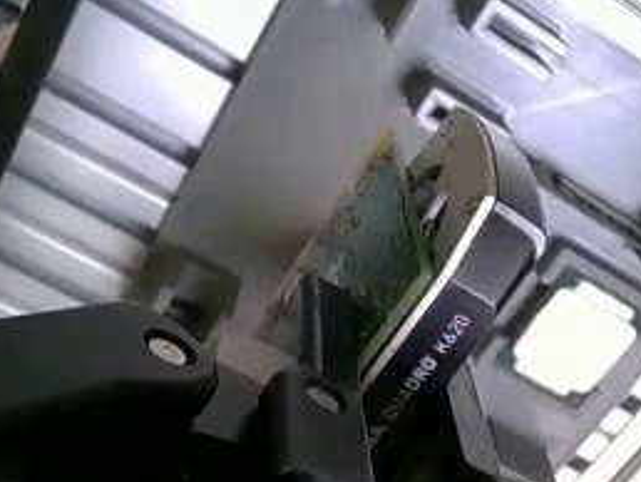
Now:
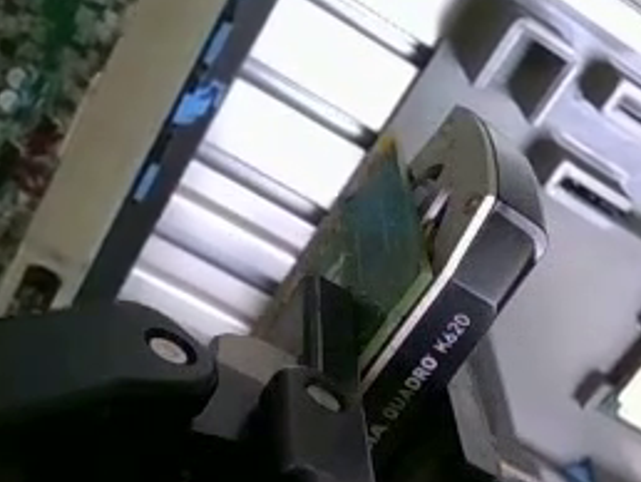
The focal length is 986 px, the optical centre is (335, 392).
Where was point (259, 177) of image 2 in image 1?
[122, 113]
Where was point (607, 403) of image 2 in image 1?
[503, 357]
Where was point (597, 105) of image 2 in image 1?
[468, 27]
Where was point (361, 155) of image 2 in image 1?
[227, 87]
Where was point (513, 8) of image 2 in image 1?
out of view
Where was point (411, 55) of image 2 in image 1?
out of view
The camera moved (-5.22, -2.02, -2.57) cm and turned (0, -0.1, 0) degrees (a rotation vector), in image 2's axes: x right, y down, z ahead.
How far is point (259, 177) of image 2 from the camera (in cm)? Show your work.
Match in image 1: (122, 113)
Lens distortion: small
Corrected for the turn = (122, 113) rotated by (0, 0.1, 0) degrees = (124, 113)
Parallax in x = 124 - 259 = -135 px
Pixels from centre = 124 - 335 = -211 px
Depth = (focal length · move right - pixels from centre · move ahead) / parallax = (986 · (-5.22) - (-211) · (-2.57)) / (-135) = (-5146.92 - 542.27) / (-135) = -5689.19 / (-135) = 42.1 cm
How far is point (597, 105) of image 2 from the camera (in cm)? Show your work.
Match in image 1: (468, 27)
Lens distortion: small
Corrected for the turn = (468, 27) rotated by (0, 0.1, 0) degrees = (470, 27)
Parallax in x = 470 - 597 = -127 px
Pixels from centre = 470 - 335 = 135 px
Depth = (focal length · move right - pixels from centre · move ahead) / parallax = (986 · (-5.22) - 135 · (-2.57)) / (-127) = (-5146.92 - (-346.95)) / (-127) = -4799.97 / (-127) = 37.8 cm
